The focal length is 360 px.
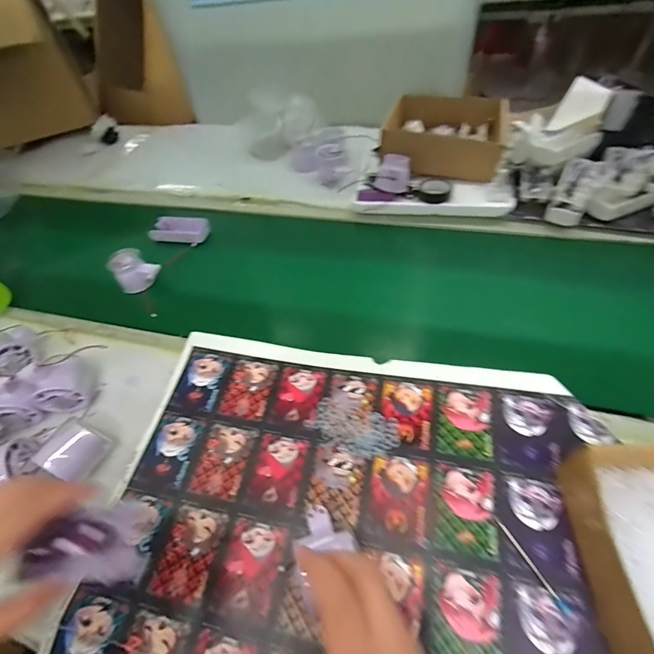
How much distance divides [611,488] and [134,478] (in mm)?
486

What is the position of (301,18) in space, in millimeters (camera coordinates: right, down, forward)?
(-54, -664, 769)

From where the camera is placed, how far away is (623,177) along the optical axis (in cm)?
56.9

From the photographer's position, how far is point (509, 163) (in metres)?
0.64

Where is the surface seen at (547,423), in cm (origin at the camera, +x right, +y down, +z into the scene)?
(24.4, 10.6, 39.5)

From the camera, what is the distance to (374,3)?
0.71 m

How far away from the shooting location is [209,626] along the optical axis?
1.069 ft

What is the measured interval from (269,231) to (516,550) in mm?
604

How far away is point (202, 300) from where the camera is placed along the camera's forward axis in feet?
2.41

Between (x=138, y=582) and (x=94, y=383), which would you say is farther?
(x=94, y=383)

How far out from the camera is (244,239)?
69.7 cm

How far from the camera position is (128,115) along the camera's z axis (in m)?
1.09

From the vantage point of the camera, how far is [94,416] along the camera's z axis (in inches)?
18.30

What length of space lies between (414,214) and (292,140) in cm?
35.8

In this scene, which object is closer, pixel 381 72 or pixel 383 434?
pixel 383 434

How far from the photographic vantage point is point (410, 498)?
1.218ft

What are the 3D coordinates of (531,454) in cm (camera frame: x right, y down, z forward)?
(21.9, 13.6, 38.3)

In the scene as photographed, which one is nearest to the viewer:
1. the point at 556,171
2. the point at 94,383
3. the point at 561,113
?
the point at 94,383

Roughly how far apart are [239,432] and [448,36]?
82.1 centimetres

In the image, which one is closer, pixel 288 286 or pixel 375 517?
pixel 375 517

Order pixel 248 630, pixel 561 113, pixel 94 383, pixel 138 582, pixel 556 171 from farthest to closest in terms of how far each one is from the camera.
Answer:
pixel 561 113 > pixel 556 171 > pixel 94 383 > pixel 138 582 > pixel 248 630

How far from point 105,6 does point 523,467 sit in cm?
161.6

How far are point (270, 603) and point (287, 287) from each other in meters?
0.53
